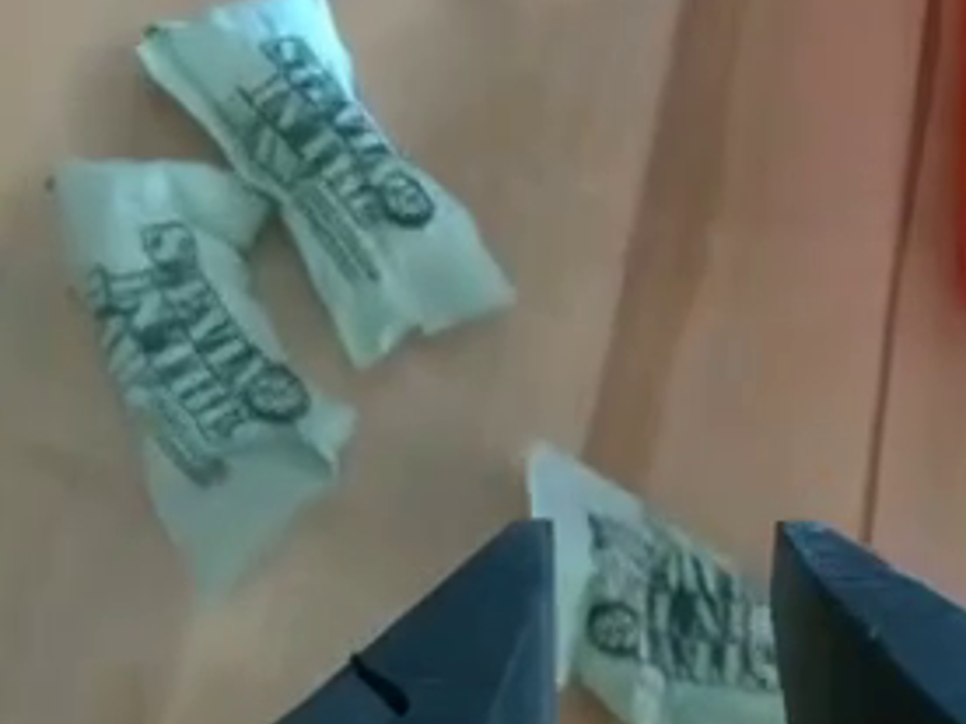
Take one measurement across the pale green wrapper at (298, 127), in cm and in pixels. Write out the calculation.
Physical size ≈ 5.3 cm
Edge pixels: (220, 8), (436, 335)
Size in pixels = sqrt((436 - 220)^2 + (335 - 8)^2) = 392 px
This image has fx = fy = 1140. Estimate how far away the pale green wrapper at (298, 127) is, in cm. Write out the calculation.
Depth = focal length * physical size / size in pixels = 1140 * 5.3 / 392 = 15.4 cm
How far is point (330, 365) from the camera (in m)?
0.152
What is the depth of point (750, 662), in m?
0.154
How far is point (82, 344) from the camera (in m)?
0.144
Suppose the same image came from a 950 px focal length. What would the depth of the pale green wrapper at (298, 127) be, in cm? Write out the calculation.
Depth = focal length * physical size / size in pixels = 950 * 5.3 / 392 = 12.8 cm
